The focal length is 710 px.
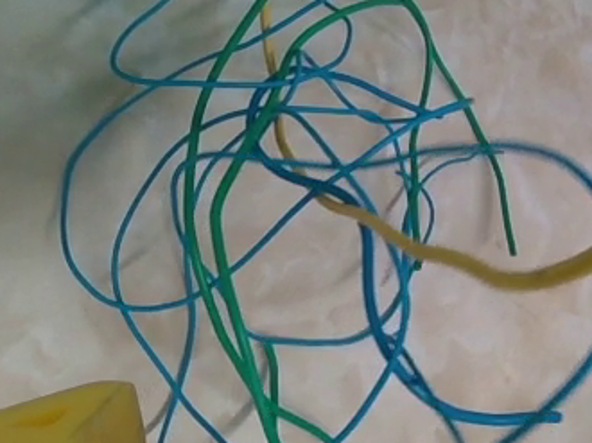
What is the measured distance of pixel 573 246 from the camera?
34.7cm

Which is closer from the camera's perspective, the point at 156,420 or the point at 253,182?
the point at 156,420

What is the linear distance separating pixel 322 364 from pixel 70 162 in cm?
11.6

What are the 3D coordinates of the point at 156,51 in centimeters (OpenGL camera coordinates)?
(-5.4, 6.7, -27.7)

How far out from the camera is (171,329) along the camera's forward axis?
250 millimetres

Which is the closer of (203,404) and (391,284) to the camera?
(203,404)

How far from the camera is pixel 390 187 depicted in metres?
0.31

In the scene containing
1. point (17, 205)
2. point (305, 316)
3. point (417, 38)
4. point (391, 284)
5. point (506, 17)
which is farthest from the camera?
point (506, 17)

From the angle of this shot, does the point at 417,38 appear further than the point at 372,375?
Yes

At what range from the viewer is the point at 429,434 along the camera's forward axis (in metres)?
0.28

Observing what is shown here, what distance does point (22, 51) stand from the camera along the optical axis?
255 millimetres

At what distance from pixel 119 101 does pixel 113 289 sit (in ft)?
0.23

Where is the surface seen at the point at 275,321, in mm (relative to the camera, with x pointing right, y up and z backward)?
(-7, -37, -267)

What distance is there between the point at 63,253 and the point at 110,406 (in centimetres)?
16.1

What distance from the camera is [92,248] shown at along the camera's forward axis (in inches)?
9.69

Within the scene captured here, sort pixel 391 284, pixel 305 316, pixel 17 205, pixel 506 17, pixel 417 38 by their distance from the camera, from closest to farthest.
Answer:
pixel 17 205 < pixel 305 316 < pixel 391 284 < pixel 417 38 < pixel 506 17

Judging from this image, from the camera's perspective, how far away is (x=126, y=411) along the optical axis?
3.70 inches

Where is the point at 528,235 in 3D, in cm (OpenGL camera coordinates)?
(11.3, -0.7, -33.5)

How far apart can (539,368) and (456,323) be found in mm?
48

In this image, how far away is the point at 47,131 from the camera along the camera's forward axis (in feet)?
0.82

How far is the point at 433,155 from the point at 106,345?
0.546ft

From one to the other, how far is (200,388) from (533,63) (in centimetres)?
25.1

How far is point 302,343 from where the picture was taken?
0.883ft
